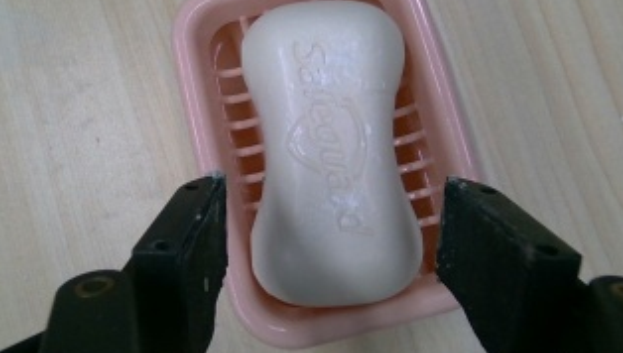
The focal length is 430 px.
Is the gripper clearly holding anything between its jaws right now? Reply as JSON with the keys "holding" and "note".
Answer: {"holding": null, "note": "the jaws are open on either side of the soap, with visible gaps between them and it"}
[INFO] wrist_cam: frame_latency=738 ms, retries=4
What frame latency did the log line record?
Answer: 738 ms
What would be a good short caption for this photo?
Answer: White soap bar in a pink dish
How far back from the lens is the soap @ (x=332, y=159), in m? Leave out the unit.
Answer: 0.119
What's the depth to the spot at pixel (x=598, y=272), in m? Leave out the unit.
Answer: 0.167
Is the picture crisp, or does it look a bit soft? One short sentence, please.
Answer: It looks a bit soft and low in resolution, though the main shapes are still clear.
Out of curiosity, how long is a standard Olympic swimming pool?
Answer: An Olympic swimming pool is 50 metres long.
